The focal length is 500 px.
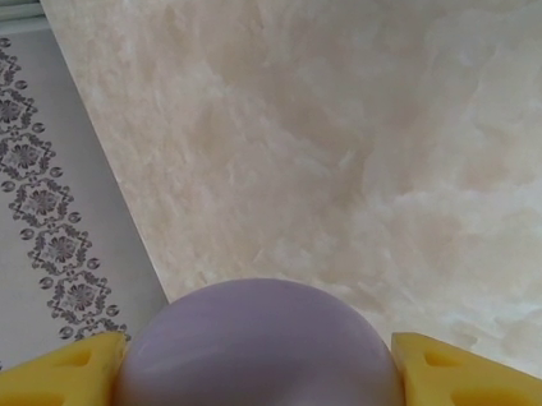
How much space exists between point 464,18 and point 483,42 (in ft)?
0.041

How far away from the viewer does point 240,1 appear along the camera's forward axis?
0.297 metres

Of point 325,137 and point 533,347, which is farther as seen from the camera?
point 325,137

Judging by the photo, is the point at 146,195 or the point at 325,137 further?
the point at 146,195

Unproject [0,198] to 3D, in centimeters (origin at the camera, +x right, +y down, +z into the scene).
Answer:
(-30.8, -0.5, 56.1)

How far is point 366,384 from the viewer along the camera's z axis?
0.257 feet

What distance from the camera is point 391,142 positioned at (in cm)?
24.7

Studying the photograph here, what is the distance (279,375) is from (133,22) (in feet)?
1.295

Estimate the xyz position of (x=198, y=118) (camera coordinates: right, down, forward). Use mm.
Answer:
(-55, -65, 379)

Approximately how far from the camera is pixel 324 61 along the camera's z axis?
26.2 centimetres

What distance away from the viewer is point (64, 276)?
57.6 cm

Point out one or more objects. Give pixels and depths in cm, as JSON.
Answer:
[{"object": "lilac charging case", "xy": [258, 384], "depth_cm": 7.6}]

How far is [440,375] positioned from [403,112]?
177 millimetres

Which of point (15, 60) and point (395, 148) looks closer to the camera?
point (395, 148)

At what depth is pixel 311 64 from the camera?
270 millimetres

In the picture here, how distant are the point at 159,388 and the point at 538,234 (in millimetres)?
180

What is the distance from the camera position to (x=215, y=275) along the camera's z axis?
0.445 metres

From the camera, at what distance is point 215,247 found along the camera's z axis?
427mm
